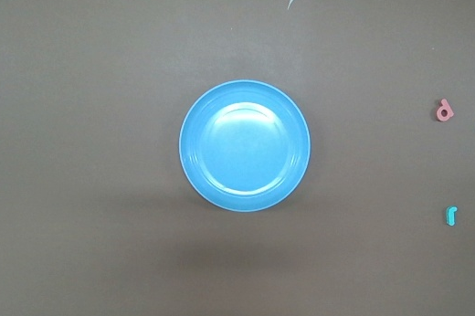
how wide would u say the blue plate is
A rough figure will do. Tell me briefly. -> The width of the blue plate is 197 mm.
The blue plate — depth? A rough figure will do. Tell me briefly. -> From where the picture was taken, the blue plate is about 545 mm away.
